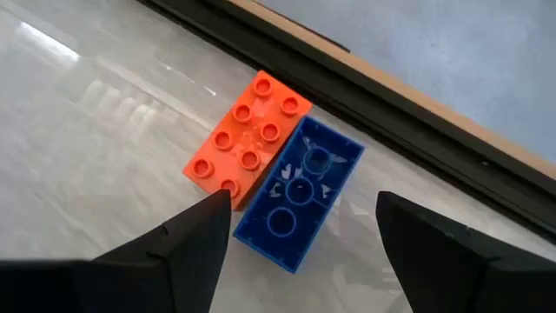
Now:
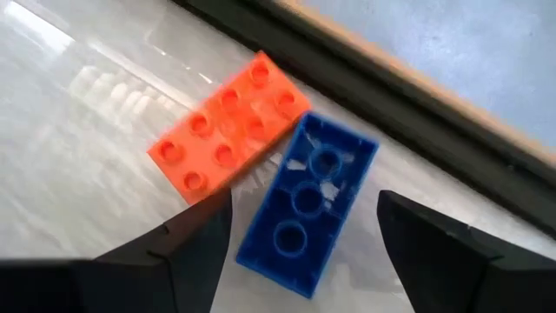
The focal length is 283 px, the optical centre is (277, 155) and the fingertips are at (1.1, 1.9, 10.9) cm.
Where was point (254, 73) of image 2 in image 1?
[257, 87]
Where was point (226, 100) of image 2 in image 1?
[239, 113]
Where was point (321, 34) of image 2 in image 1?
[315, 52]
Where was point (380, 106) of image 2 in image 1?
[372, 116]
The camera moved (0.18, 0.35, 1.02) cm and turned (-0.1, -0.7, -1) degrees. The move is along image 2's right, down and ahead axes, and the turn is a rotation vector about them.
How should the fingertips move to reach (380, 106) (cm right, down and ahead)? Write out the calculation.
Same point in image 1: (372, 116)
Lens distortion: small
Corrected for the turn = (372, 116) rotated by (0.1, 0.7, 1) degrees = (377, 117)
Parallax in y = 117 - 106 = 11 px
Pixels from centre = 117 - 155 = -38 px
Depth = (focal length * move down - pixels from centre * move ahead) / parallax = (283 * 0.35 - (-38) * 1.02) / 11 = (99.05 - (-38.76)) / 11 = 137.81 / 11 = 12.5 cm
Right of the camera = (x - centre x) * depth / focal length = (380 - 277) * 12.5 / 283 = 4.5 cm
Down from the camera = (y - centre y) * depth / focal length = (106 - 155) * 12.5 / 283 = -2.2 cm
Offset = (right, down, depth) - fingertips = (4.5, -2.2, 12.5) - (1.1, 1.9, 10.9) = (3.4, -4.1, 1.6) cm
Would the fingertips close on that exact spot? no
